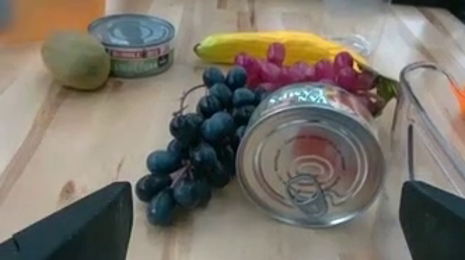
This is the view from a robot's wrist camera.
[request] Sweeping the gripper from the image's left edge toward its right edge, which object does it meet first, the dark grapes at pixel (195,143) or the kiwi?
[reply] the kiwi
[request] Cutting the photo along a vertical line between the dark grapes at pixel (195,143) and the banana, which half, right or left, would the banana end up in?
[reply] right
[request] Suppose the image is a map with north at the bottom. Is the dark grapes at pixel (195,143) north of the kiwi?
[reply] yes
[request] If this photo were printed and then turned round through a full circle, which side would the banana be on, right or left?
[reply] right
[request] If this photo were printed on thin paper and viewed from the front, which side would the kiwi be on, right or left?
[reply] left
